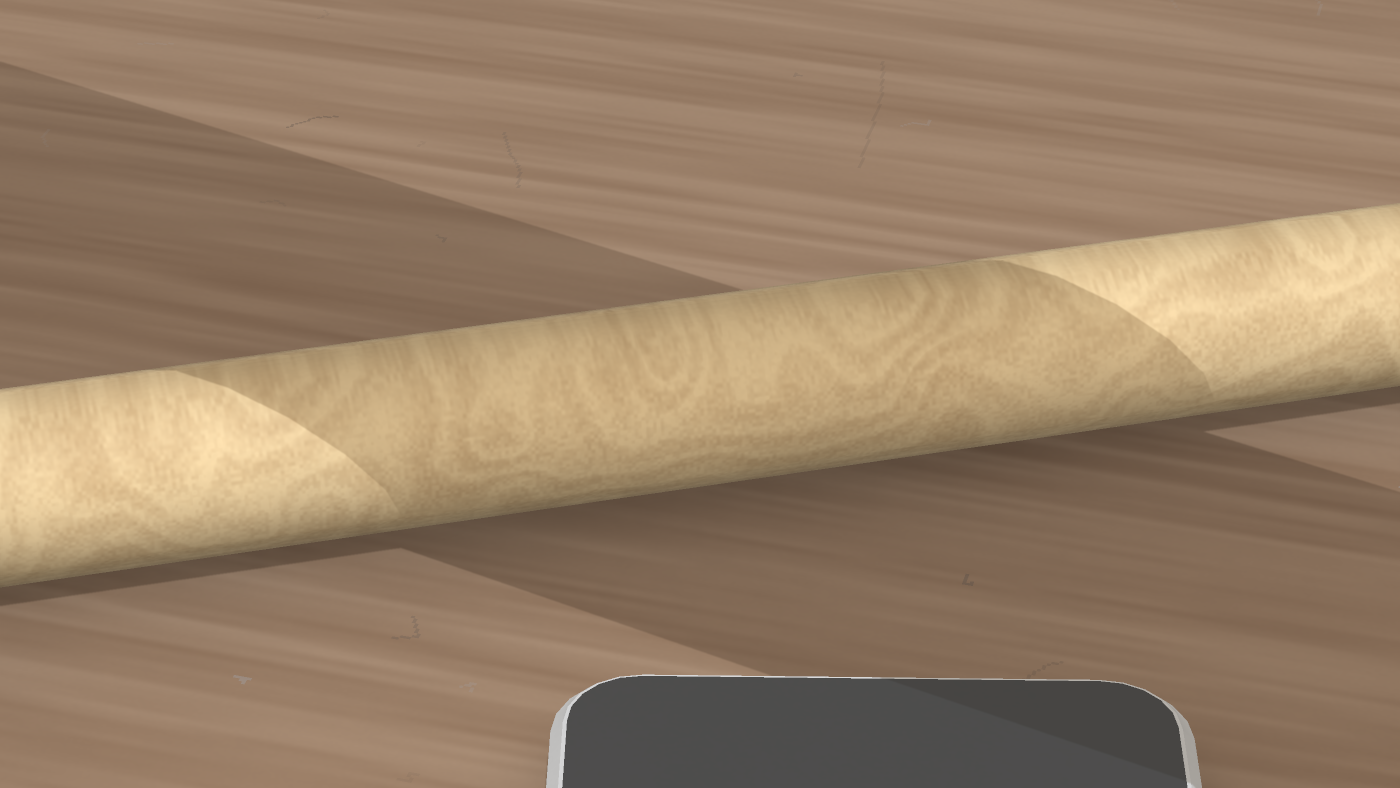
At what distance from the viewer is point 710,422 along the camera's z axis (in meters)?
0.480

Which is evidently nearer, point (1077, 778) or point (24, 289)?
point (1077, 778)

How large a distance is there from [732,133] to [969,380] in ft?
0.332

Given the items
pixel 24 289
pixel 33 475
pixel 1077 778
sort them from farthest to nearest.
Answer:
pixel 24 289, pixel 33 475, pixel 1077 778

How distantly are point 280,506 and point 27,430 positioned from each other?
33mm

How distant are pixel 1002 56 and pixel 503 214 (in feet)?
0.303

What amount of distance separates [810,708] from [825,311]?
6.4 centimetres

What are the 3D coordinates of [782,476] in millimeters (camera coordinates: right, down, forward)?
(11, 11, 499)

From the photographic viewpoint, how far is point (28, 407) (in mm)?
466

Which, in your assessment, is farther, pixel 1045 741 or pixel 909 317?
pixel 909 317

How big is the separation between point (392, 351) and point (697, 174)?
10.0 cm

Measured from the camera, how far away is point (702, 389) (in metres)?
0.479

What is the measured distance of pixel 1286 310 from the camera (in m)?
0.496

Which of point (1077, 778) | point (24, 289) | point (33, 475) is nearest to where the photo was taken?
point (1077, 778)

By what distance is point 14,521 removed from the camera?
462 mm

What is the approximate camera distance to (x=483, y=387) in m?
0.474

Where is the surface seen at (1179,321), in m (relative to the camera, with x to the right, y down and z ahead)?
(0.063, -0.010, 0.493)

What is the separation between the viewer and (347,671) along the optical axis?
0.463 meters

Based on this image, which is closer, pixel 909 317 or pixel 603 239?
pixel 909 317

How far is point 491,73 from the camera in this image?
592 mm

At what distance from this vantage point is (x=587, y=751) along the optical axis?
17.17 inches

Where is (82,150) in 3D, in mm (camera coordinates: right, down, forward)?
(-94, -37, 571)
